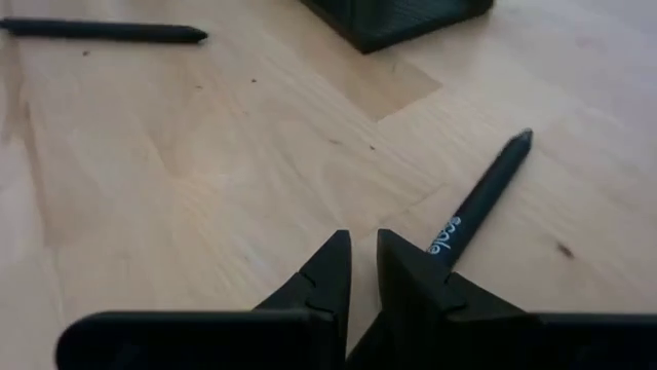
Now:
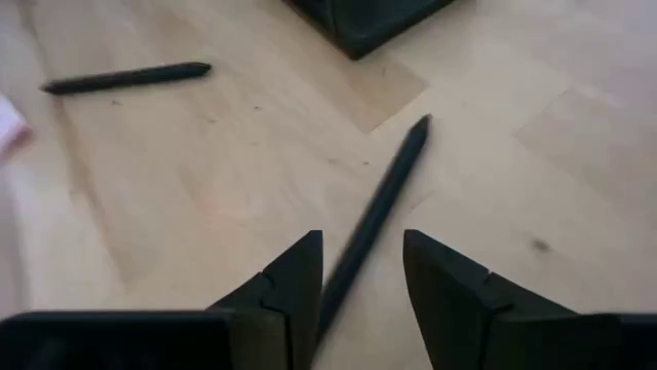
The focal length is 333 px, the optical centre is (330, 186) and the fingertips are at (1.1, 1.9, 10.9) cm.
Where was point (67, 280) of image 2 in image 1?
out of view
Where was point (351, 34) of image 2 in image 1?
[366, 32]
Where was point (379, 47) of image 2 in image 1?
[390, 47]
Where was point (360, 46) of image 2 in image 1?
[373, 43]
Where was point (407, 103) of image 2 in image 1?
[418, 99]
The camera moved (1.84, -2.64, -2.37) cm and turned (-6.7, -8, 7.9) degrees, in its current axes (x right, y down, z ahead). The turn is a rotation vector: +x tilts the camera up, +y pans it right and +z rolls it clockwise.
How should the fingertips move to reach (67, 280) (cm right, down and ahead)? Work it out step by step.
Same point in image 1: out of view, so can't triangulate
Estimated depth ≈ 17.1 cm
Right of the camera ≈ -13.7 cm
Down from the camera ≈ 4.9 cm
Offset = (right, down, depth) − fingertips = (-13.7, 4.9, 17.1) − (1.1, 1.9, 10.9) = (-14.8, 3.0, 6.2) cm
Between the fingers? no
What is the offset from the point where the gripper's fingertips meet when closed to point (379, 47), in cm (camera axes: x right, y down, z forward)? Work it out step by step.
Same point in image 1: (390, 47)
Lens distortion: small
With the camera's turn undone = (390, 47) rotated by (6.7, 8, -7.9) degrees = (420, -18)
Disparity in y = -18 − 47 = -65 px
Pixels from centre = -18 − 186 = -204 px
Depth = (focal length × move down − pixels from centre × move ahead) ÷ disparity = (333 × (-2.64) − (-204) × (-2.37)) ÷ (-65) = (-879.12 − 483.48) ÷ (-65) = -1362.6 ÷ (-65) = 21.0 cm
Right of the camera = (x − centre x) × depth ÷ focal length = (379 − 330) × 21.0 ÷ 333 = 3.1 cm
Down from the camera = (y − centre y) × depth ÷ focal length = (47 − 186) × 21.0 ÷ 333 = -8.8 cm
Offset = (right, down, depth) − fingertips = (3.1, -8.8, 21.0) − (1.1, 1.9, 10.9) = (2.0, -10.7, 10.1) cm
Between the fingers? no
